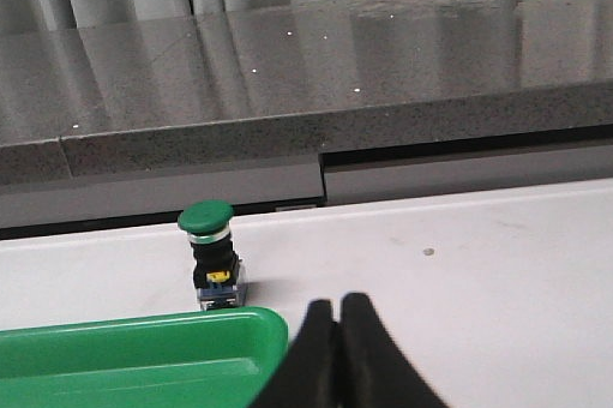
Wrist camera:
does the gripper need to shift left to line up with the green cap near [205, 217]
yes

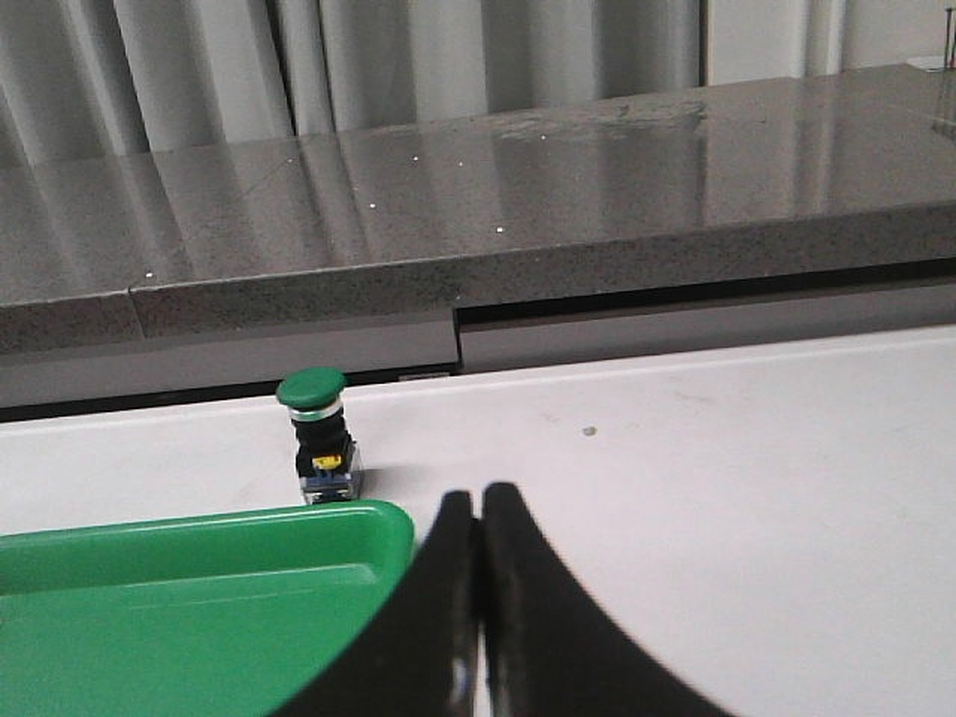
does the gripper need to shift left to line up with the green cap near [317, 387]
yes

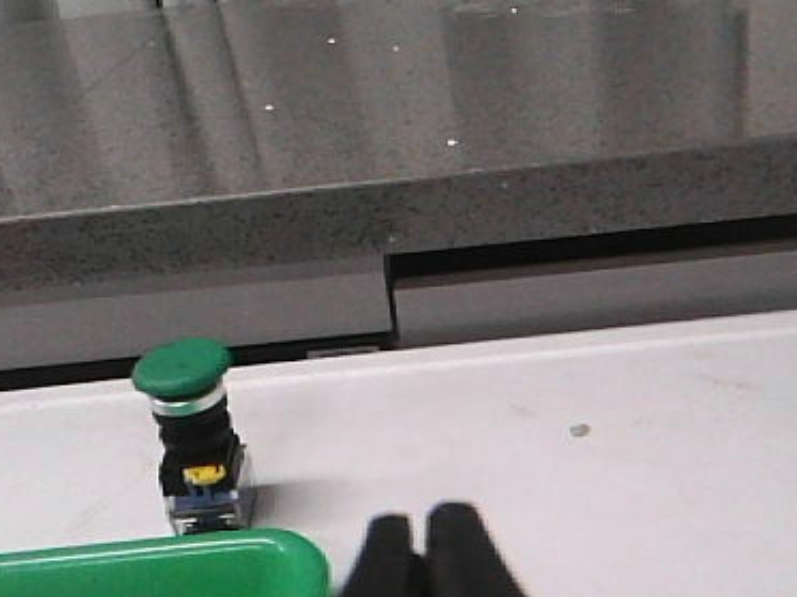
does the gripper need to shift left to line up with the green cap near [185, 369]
yes

